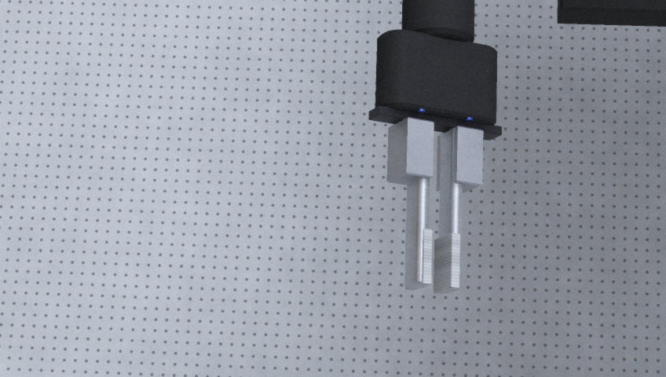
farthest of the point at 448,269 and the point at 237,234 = point at 237,234
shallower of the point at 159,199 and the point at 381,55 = point at 381,55
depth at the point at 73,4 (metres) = 2.0
